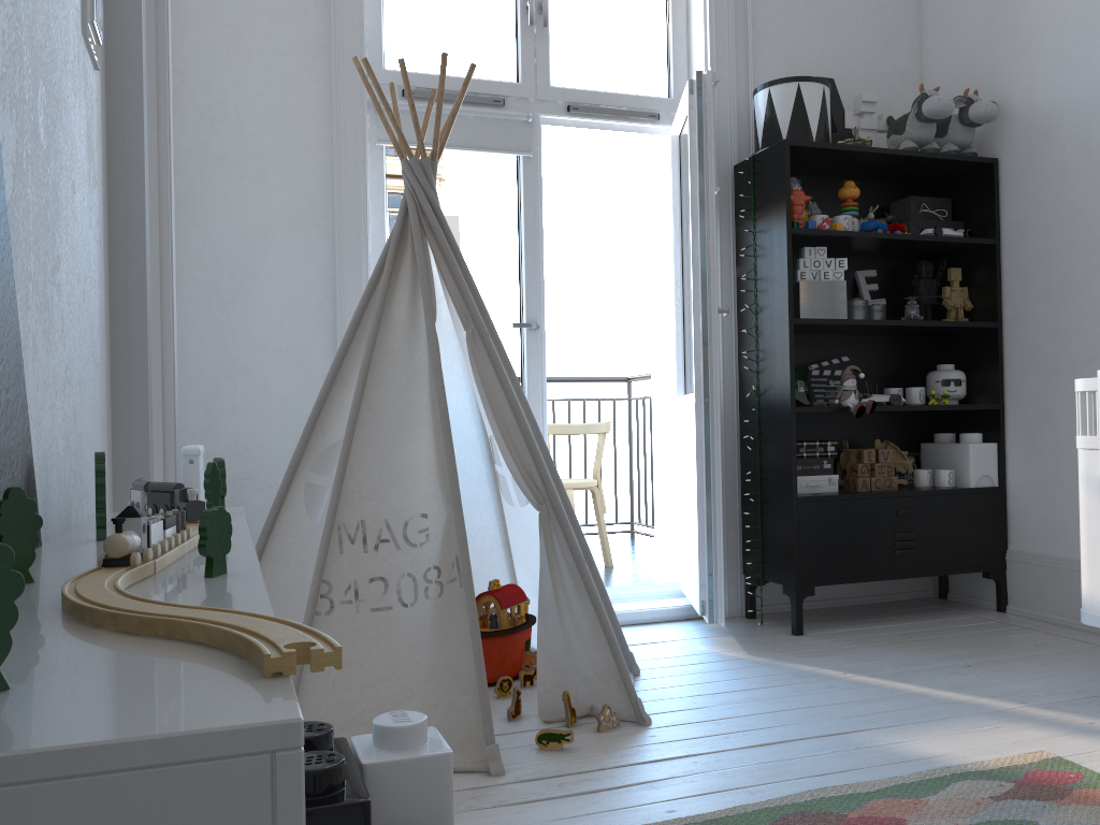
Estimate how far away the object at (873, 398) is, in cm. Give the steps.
Endpoints: (838, 401), (905, 400)
True size ≈ 24.1 cm
Size in the image = sqrt((905 - 838)^2 + (401 - 400)^2) = 67 px
Focal length ≈ 950 px
Distance from the camera = focal length * true size / size in the image = 950 * 24.1 / 67 = 341.7 cm
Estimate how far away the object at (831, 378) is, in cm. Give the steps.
Endpoints: (829, 359), (829, 407)
True size ≈ 17.7 cm
Size in the image = 407 - 359 = 48 px
Distance from the camera = focal length * true size / size in the image = 950 * 17.7 / 48 = 350.3 cm
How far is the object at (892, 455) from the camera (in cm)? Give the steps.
Endpoints: (839, 457), (914, 464)
True size ≈ 28.5 cm
Size in the image = sqrt((914 - 839)^2 + (464 - 457)^2) = 75 px
Distance from the camera = focal length * true size / size in the image = 950 * 28.5 / 75 = 361.0 cm
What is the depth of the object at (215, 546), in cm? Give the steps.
Endpoints: (215, 506), (214, 576)
True size ≈ 4.7 cm
Size in the image = sqrt((215 - 214)^2 + (576 - 506)^2) = 70 px
Distance from the camera = focal length * true size / size in the image = 950 * 4.7 / 70 = 63.8 cm
